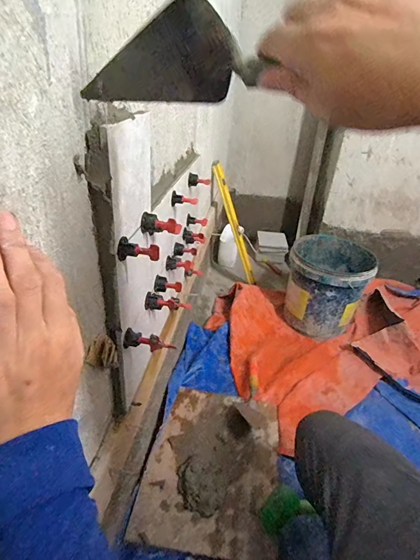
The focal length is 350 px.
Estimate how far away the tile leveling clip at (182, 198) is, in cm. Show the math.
Opposite edges: (171, 194), (197, 203)
Actual size: about 5.4 cm
Size in the image = sqrt((197 - 171)^2 + (203 - 194)^2) = 28 px
Distance = focal length * actual size / size in the image = 350 * 5.4 / 28 = 67.5 cm
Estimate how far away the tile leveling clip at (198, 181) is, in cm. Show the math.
Opposite edges: (187, 180), (210, 180)
Actual size: about 5.4 cm
Size in the image = 210 - 187 = 23 px
Distance = focal length * actual size / size in the image = 350 * 5.4 / 23 = 82.2 cm
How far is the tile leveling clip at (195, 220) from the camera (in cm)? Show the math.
Opposite edges: (186, 219), (206, 224)
Actual size: about 5.2 cm
Size in the image = sqrt((206 - 186)^2 + (224 - 219)^2) = 21 px
Distance = focal length * actual size / size in the image = 350 * 5.2 / 21 = 86.7 cm
